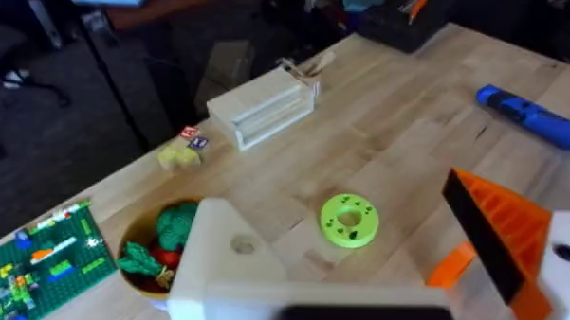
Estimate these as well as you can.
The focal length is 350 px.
<question>Which sits closer to the camera, the green brick plate at (47, 263) or the spot at pixel (74, 108), in this frame?
[A] the spot at pixel (74, 108)
[B] the green brick plate at (47, 263)</question>
<answer>B</answer>
<question>quick q: the spot at pixel (176, 189) farther from cam than the spot at pixel (89, 128)?
[A] Yes
[B] No</question>
<answer>B</answer>
<question>The spot at pixel (331, 128) or the spot at pixel (61, 51): which one is nearer the camera?
[A] the spot at pixel (331, 128)
[B] the spot at pixel (61, 51)</question>
<answer>A</answer>
<question>Has the spot at pixel (28, 71) got more than 4 metres of space between it and the camera?
[A] No
[B] Yes</question>
<answer>A</answer>
<question>Is the spot at pixel (160, 55) more than 3 metres from where the picture was taken?
[A] No
[B] Yes</question>
<answer>A</answer>
